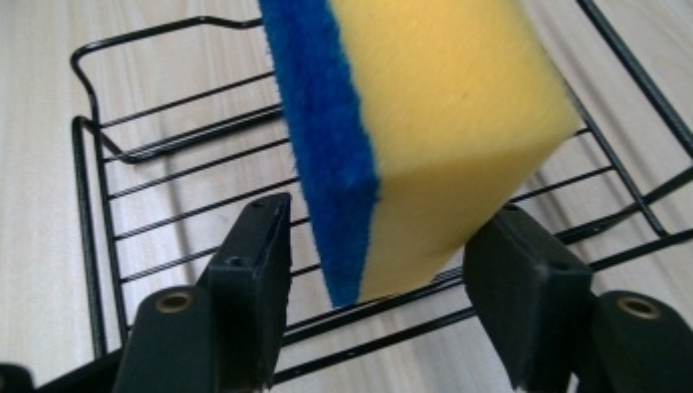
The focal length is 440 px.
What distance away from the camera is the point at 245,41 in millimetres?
243

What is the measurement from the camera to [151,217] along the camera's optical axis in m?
0.204

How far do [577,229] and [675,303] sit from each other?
0.156 ft

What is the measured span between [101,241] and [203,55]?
113 millimetres

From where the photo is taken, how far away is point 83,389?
62mm

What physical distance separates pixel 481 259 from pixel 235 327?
0.163 ft

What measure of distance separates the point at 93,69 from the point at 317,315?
0.188 metres

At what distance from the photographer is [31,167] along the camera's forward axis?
0.714 feet

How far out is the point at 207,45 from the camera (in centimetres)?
24.3

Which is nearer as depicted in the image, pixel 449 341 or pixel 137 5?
pixel 449 341

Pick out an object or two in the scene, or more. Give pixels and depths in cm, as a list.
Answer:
- sponge (413,105): 5.5 cm

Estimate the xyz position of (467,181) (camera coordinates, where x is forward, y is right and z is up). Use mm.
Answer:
(63, 17, 2)

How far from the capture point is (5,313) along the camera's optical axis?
7.44 inches

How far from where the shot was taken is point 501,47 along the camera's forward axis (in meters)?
0.058

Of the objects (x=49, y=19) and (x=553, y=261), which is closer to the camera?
(x=553, y=261)

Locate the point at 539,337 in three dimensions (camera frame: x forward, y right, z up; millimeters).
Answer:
(72, 32, -23)

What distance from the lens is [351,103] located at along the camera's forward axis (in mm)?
55

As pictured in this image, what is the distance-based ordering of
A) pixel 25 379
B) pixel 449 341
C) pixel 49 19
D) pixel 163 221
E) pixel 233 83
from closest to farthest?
pixel 25 379
pixel 449 341
pixel 163 221
pixel 233 83
pixel 49 19
